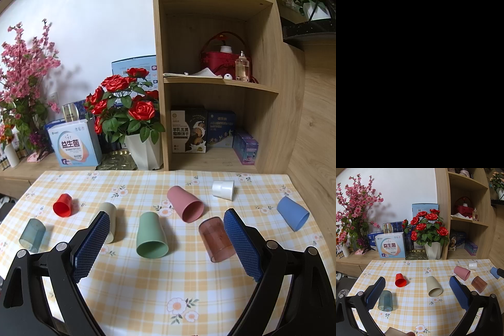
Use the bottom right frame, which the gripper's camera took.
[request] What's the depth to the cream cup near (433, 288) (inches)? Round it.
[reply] 13 in
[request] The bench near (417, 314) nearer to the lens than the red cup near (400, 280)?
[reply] Yes
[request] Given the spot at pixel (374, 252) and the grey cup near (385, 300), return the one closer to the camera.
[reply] The grey cup near (385, 300)
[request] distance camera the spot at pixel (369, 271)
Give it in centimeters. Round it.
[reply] 53 cm
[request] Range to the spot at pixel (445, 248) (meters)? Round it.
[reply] 0.61 m
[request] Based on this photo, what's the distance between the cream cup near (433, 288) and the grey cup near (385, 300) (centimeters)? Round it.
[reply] 23 cm
